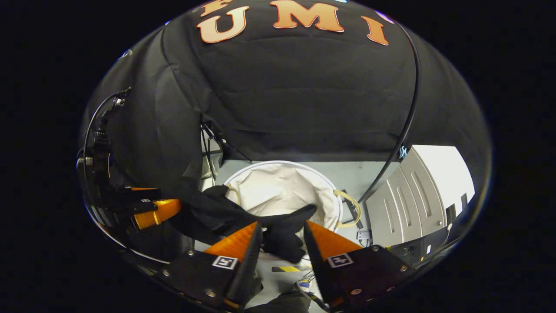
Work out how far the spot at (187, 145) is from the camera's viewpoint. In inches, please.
Approx. 36.1 inches.
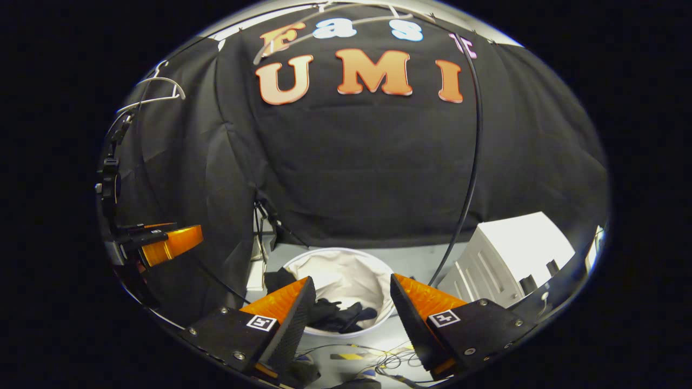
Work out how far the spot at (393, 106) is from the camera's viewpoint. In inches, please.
Approx. 29.3 inches.
